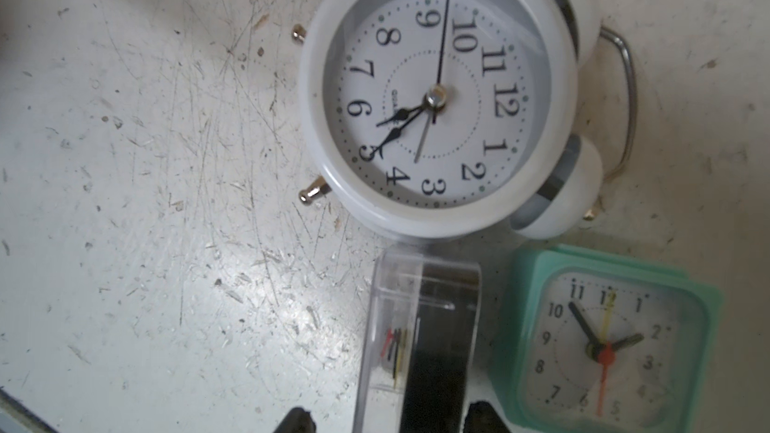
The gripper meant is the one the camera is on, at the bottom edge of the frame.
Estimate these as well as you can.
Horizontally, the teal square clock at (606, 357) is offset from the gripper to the right.
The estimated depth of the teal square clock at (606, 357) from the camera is 111 mm.
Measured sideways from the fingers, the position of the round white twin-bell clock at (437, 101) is 15 mm right.
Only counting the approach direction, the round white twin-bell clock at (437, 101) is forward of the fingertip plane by 42 mm.
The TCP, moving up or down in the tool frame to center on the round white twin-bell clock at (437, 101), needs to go 83 mm up.
